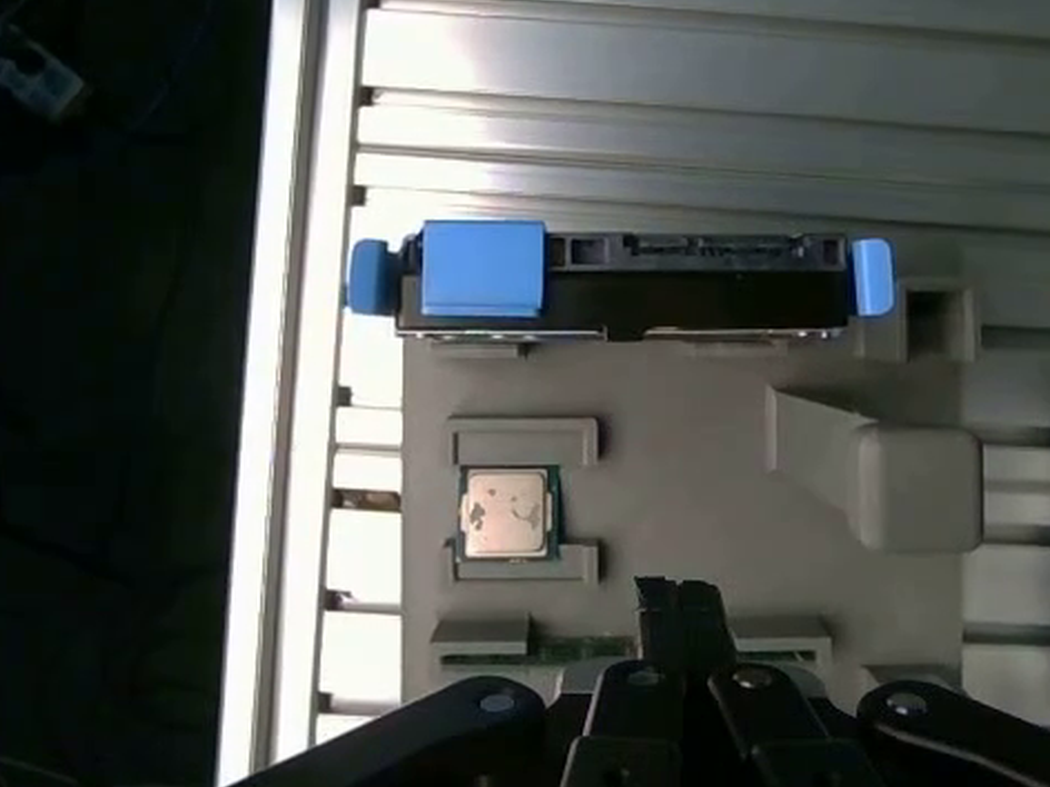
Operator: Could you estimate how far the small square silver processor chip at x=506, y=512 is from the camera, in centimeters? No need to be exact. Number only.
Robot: 33
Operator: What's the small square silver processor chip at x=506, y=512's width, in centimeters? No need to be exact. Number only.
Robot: 3
